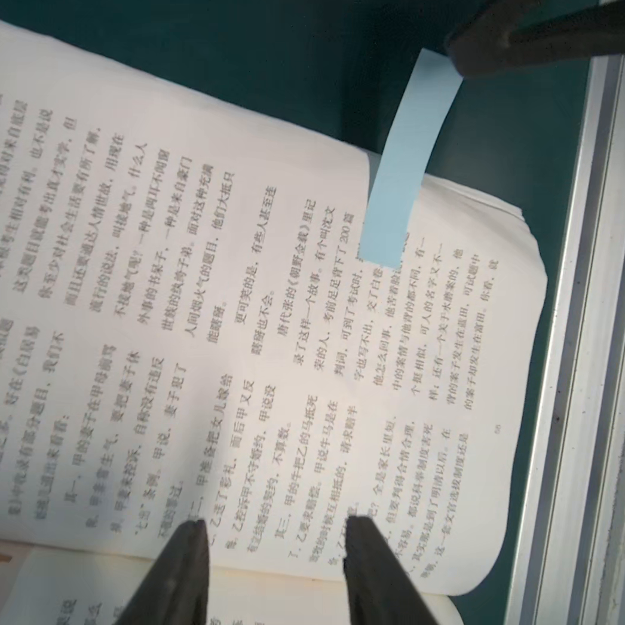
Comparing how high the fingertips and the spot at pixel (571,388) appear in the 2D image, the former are lower.
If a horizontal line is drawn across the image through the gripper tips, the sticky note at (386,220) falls above it.
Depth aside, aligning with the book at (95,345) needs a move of 7 cm left and 0 cm up.
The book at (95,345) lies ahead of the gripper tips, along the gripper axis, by 5 cm.
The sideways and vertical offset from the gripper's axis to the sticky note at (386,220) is 4 cm right and 3 cm up.
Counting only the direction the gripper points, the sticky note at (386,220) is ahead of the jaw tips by 10 cm.
